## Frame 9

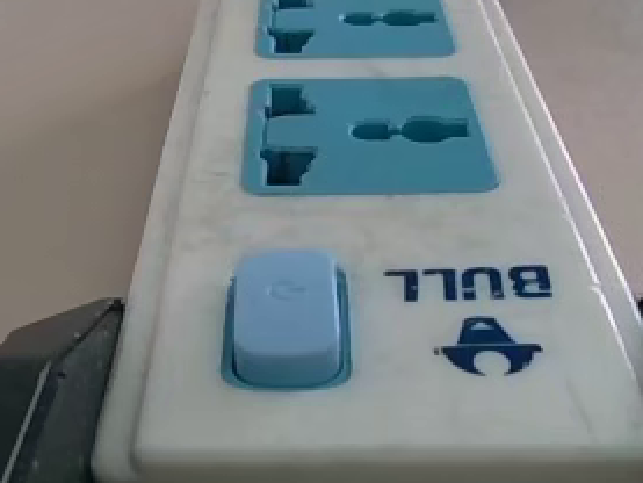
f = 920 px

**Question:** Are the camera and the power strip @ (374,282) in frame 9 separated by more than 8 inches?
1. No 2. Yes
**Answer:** 1

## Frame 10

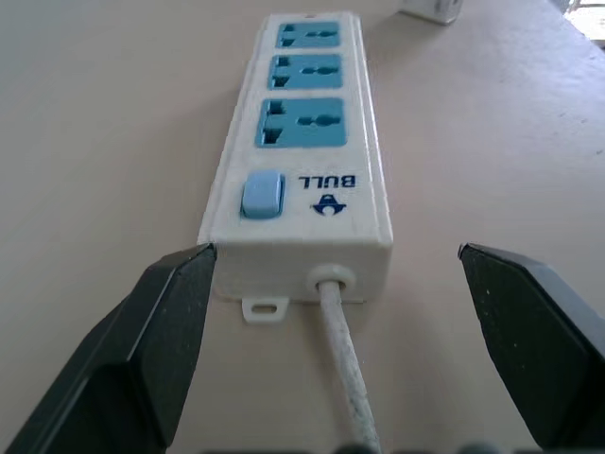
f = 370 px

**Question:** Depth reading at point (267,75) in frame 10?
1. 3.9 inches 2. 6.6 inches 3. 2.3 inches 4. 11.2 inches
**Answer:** 2

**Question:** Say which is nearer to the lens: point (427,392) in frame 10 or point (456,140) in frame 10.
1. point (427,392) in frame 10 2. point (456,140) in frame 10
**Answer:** 1

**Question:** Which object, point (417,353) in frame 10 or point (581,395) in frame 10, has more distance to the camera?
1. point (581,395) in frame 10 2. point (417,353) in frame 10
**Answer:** 2

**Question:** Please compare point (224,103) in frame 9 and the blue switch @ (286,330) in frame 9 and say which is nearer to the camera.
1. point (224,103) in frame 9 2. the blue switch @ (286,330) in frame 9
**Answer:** 2

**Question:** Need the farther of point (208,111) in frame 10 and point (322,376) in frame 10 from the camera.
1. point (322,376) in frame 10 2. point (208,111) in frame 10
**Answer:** 2

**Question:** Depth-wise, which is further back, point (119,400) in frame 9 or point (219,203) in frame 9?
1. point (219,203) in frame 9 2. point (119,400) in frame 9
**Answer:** 1

